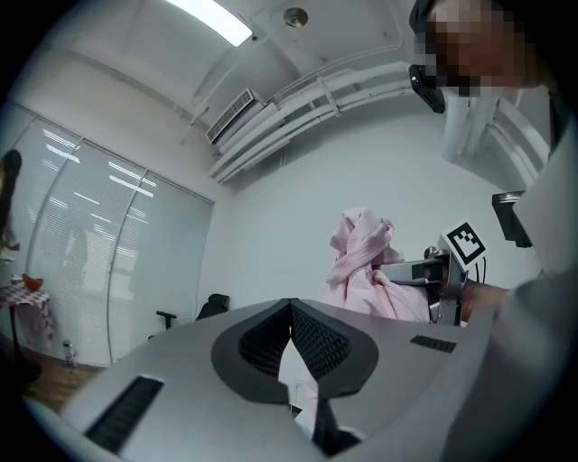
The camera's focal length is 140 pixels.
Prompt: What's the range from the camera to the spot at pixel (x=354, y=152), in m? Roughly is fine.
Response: Around 1.2 m.

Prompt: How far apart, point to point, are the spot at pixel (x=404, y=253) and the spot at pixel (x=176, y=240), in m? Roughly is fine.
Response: It's about 2.3 m.

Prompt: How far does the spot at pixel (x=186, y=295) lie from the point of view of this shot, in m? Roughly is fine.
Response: It's 1.4 m away.

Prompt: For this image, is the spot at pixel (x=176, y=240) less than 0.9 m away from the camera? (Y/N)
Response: N

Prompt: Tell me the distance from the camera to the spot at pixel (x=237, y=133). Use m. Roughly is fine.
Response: 1.4 m, roughly.

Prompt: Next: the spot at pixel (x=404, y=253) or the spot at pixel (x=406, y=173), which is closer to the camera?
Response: The spot at pixel (x=404, y=253).

